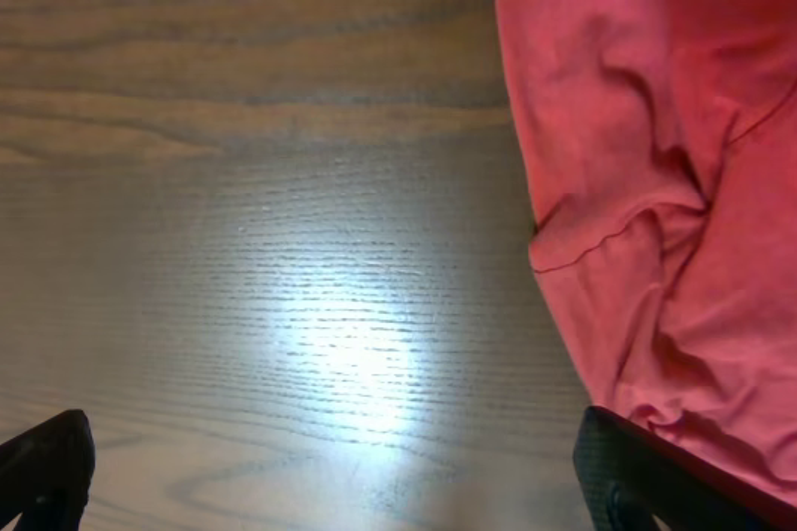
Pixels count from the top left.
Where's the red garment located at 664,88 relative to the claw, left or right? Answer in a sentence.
With the gripper as reference, the red garment located at 664,88 sits to the right.
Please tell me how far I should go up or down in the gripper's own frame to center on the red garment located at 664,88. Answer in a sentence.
From the hand camera's perspective, the red garment located at 664,88 is offset from the gripper centerline by 5.8 centimeters up.
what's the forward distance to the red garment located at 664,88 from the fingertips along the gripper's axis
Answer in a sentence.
Projected onto the approach axis, the distance from the fingertips to the red garment located at 664,88 comes to 11.6 centimeters.
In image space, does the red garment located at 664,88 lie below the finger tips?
No.
